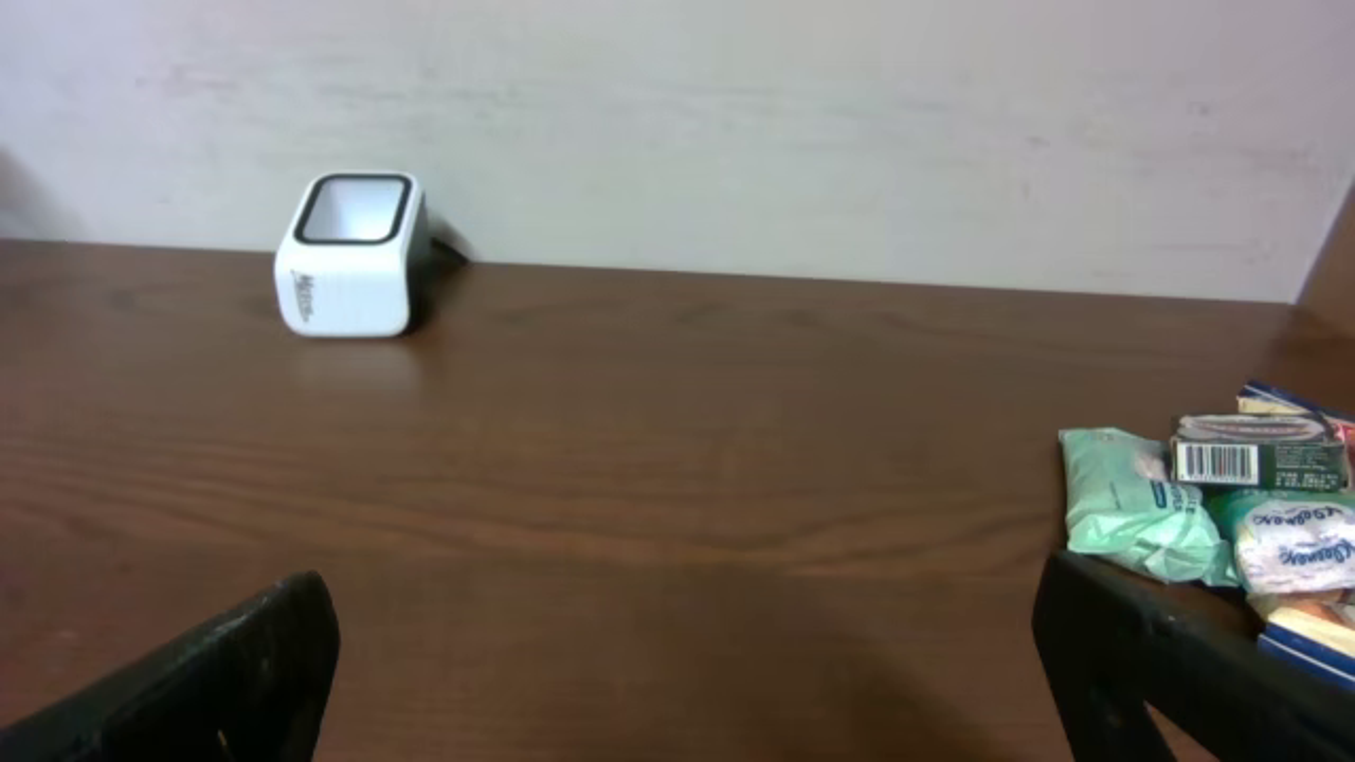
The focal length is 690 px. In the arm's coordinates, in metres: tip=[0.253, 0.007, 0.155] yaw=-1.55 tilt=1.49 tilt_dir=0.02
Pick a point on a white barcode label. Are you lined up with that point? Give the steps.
White barcode label: at (1216, 464)
Going straight down, the gripper lands: below the picture
Offset right in the picture ≈ 0.267 m
Offset up in the picture ≈ 0.205 m
Picture right, in the arm's axes = (cos(yaw), sin(yaw)) = (cos(-1.55), sin(-1.55)) = (0.021, -1.000)
Picture up, in the arm's axes = (-sin(yaw), cos(yaw)) = (1.000, 0.021)
Move = offset right × picture right + offset up × picture up = 0.267 × (0.021, -1.000) + 0.205 × (1.000, 0.021) = (0.211, -0.263) m
Goal = tip + move = (0.253, 0.007) + (0.211, -0.263) = (0.464, -0.256) m
Distance to move = √(0.211² + (-0.263)²) = 0.337 m
Lined up (within 0.02 m)? 0.337 ≥ 0.02, so no
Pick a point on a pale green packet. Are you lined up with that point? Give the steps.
Pale green packet: at (1140, 521)
Going straight down, the gripper lands: below the picture
Offset right in the picture ≈ 0.223 m
Offset up in the picture ≈ 0.182 m
Picture right, in the arm's axes = (cos(yaw), sin(yaw)) = (cos(-1.55), sin(-1.55)) = (0.021, -1.000)
Picture up, in the arm's axes = (-sin(yaw), cos(yaw)) = (1.000, 0.021)
Move = offset right × picture right + offset up × picture up = 0.223 × (0.021, -1.000) + 0.182 × (1.000, 0.021) = (0.187, -0.219) m
Goal = tip + move = (0.253, 0.007) + (0.187, -0.219) = (0.440, -0.212) m
Distance to move = √(0.187² + (-0.219)²) = 0.288 m
Lined up (within 0.02 m)? 0.288 ≥ 0.02, so no
